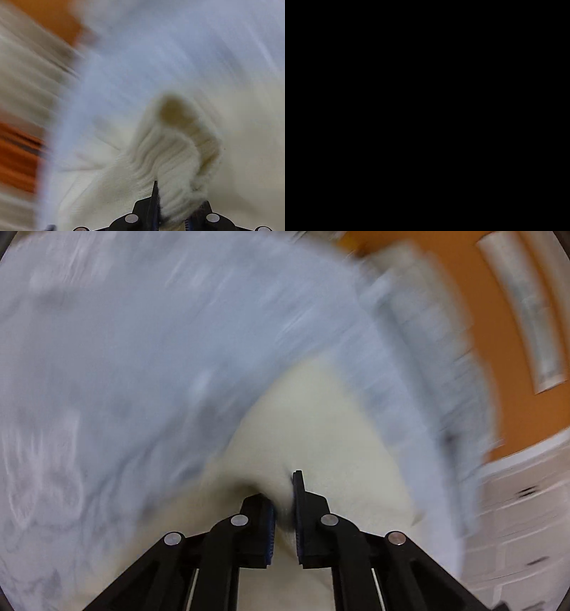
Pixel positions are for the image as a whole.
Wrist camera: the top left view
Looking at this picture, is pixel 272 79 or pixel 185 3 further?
pixel 185 3

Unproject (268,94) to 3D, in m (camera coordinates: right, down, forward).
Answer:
(0.171, -0.038, 0.185)

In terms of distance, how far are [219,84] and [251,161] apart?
152 millimetres

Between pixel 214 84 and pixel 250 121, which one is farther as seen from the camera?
pixel 214 84

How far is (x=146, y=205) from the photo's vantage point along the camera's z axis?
8.6 cm

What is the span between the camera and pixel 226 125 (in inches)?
8.22

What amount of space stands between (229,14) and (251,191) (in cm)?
51.2

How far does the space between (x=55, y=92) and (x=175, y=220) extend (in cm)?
167.3

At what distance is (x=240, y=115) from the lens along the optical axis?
0.660 ft

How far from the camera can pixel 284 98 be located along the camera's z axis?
0.532 feet

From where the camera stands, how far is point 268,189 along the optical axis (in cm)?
12.2

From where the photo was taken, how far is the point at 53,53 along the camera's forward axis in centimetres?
162.2

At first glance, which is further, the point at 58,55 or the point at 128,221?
the point at 58,55

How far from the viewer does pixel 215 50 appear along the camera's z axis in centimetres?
33.5

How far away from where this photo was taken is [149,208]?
0.269 ft

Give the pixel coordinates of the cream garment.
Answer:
(172,153)

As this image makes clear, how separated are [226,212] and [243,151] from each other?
0.250 ft

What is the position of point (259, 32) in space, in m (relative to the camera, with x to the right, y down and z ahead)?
(0.241, -0.202, 0.272)
